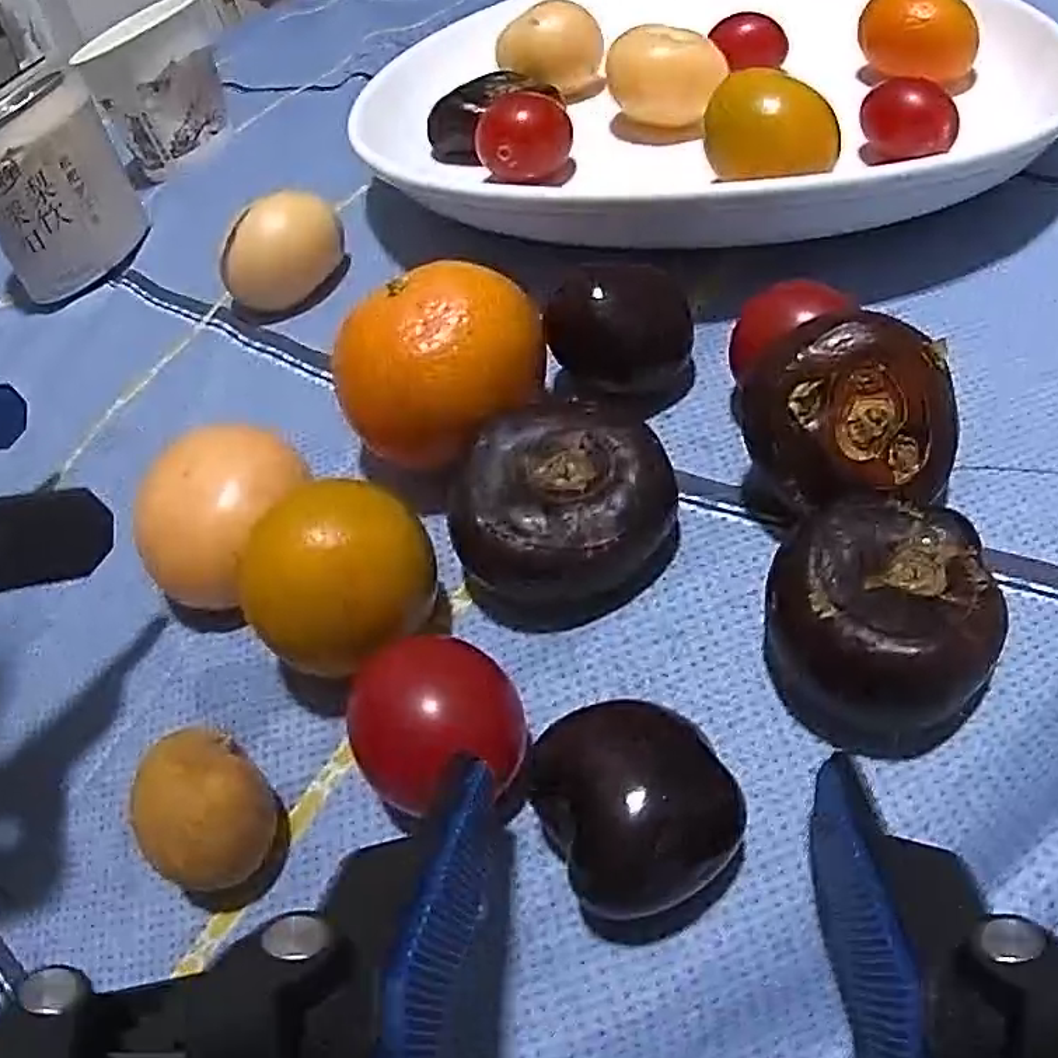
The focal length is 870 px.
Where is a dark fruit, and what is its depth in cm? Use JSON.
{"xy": [632, 793], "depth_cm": 11.3}
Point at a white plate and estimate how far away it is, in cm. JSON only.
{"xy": [624, 194], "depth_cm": 18.5}
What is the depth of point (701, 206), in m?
0.19
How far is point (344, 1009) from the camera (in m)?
0.07
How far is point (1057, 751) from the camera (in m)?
0.12
